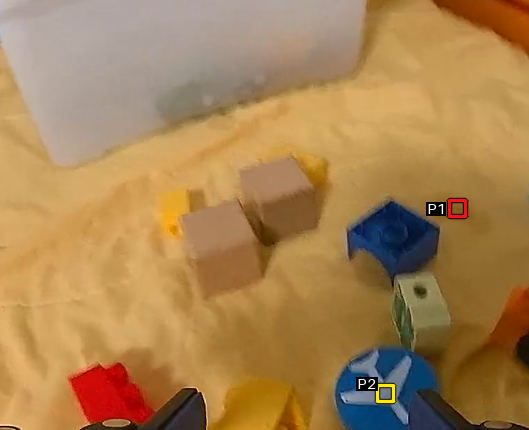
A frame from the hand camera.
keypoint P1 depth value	257 millimetres
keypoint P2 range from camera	176 millimetres
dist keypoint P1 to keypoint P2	120 millimetres
